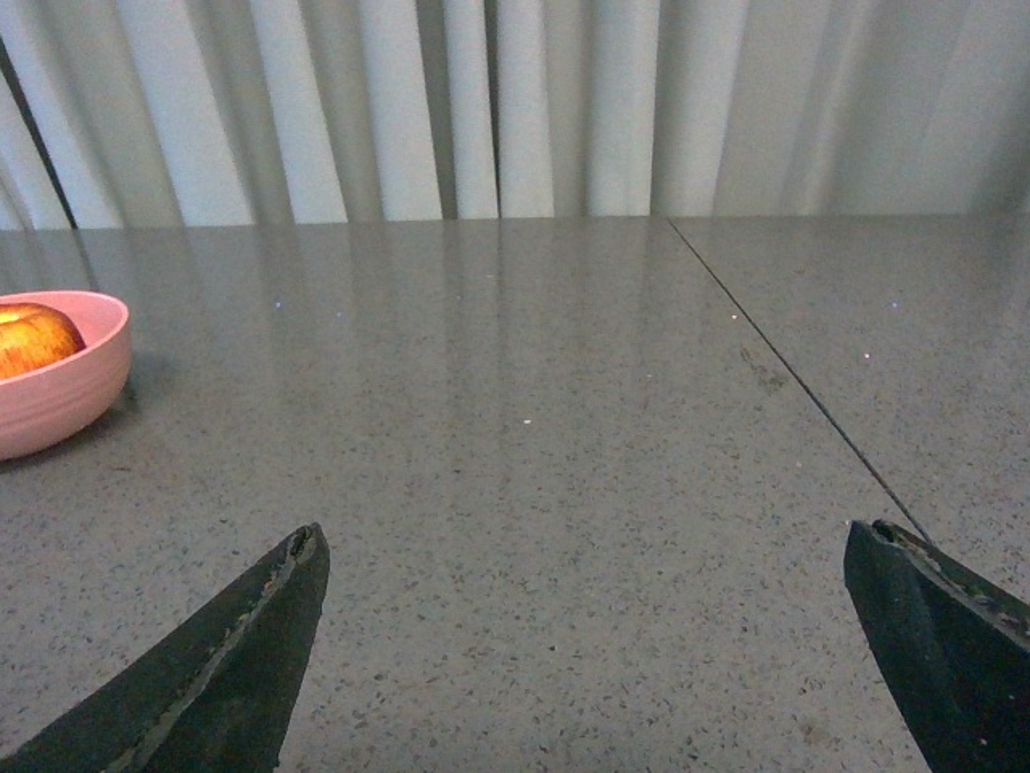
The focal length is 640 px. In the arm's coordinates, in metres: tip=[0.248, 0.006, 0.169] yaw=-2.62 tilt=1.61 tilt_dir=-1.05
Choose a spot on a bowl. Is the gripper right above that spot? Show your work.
Bowl: pixel (57, 395)
Where the gripper would land: below the image
Offset right in the image ≈ -0.232 m
Offset up in the image ≈ 0.190 m
Image right, in the arm's axes = (cos(yaw), sin(yaw)) = (cos(-2.62), sin(-2.62)) = (-0.867, -0.498)
Image up, in the arm's axes = (-sin(yaw), cos(yaw)) = (0.498, -0.867)
Move = offset right · image right + offset up · image up = -0.232 · (-0.867, -0.498) + 0.190 · (0.498, -0.867) = (0.296, -0.049) m
Target = tip + move = (0.248, 0.006) + (0.296, -0.049) = (0.544, -0.043) m
Distance to move = √(0.296² + (-0.049)²) = 0.300 m
Lined up (within 0.02 m)? 0.300 ≥ 0.02, so no
